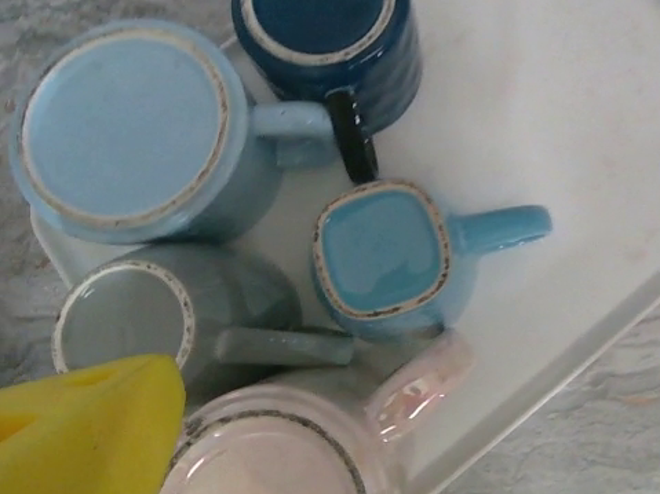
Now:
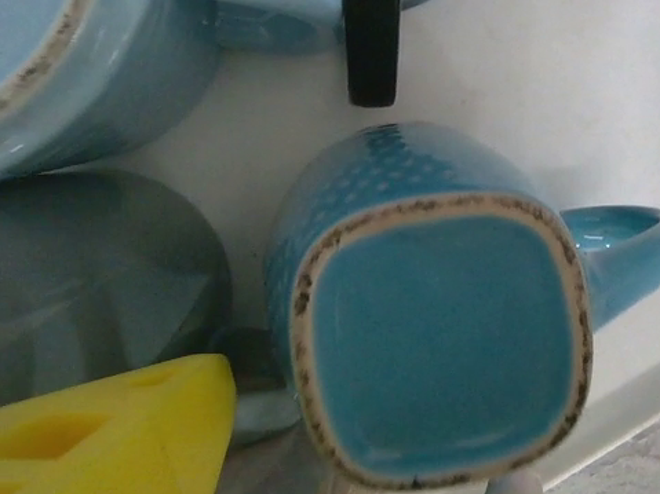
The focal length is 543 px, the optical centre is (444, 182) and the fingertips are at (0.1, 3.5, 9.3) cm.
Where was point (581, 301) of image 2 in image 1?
[438, 220]
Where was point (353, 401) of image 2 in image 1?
[343, 277]
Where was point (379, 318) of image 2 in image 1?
[350, 240]
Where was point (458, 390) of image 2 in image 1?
[389, 269]
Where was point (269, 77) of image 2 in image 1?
[309, 183]
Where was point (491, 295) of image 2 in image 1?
[397, 224]
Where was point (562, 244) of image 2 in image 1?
[425, 196]
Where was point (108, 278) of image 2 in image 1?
[234, 277]
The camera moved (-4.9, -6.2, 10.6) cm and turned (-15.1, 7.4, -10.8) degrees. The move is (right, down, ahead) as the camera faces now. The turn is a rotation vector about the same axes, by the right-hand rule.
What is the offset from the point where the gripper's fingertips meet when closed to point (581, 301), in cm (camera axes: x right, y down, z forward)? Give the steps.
In image 1: (438, 220)
Lens distortion: small
With the camera's turn undone = (438, 220) rotated by (15.1, -7.4, 10.8) degrees = (373, 67)
Disparity in y = 67 - 301 = -234 px
Pixels from centre = 67 - 182 = -115 px
Depth = (focal length × move down - pixels from centre × move ahead) / disparity = (543 × (-6.2) - (-115) × 10.6) / (-234) = (-3366.6 - (-1219)) / (-234) = -2147.6 / (-234) = 9.2 cm
Right of the camera = (x - centre x) × depth / focal length = (581 - 444) × 9.2 / 543 = 2.3 cm
Down from the camera = (y - centre y) × depth / focal length = (301 - 182) × 9.2 / 543 = 2.0 cm
From the fingertips = (right, down, depth) - fingertips = (2.3, 2.0, 9.2) - (0.1, 3.5, 9.3) = (2.2, -1.5, -0.1) cm
Between the fingers? maybe
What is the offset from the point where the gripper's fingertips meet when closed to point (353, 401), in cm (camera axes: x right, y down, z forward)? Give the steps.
In image 1: (343, 277)
Lens distortion: small
With the camera's turn undone = (343, 277) rotated by (15.1, -7.4, 10.8) degrees = (266, 106)
Disparity in y = 106 - 401 = -295 px
Pixels from centre = 106 - 182 = -76 px
Depth = (focal length × move down - pixels from centre × move ahead) / disparity = (543 × (-6.2) - (-76) × 10.6) / (-295) = (-3366.6 - (-805.6)) / (-295) = -2561 / (-295) = 8.7 cm
Right of the camera = (x - centre x) × depth / focal length = (353 - 444) × 8.7 / 543 = -1.5 cm
Down from the camera = (y - centre y) × depth / focal length = (401 - 182) × 8.7 / 543 = 3.5 cm
From the fingertips = (right, down, depth) - fingertips = (-1.5, 3.5, 8.7) - (0.1, 3.5, 9.3) = (-1.6, 0.0, -0.6) cm
Between the fingers? yes
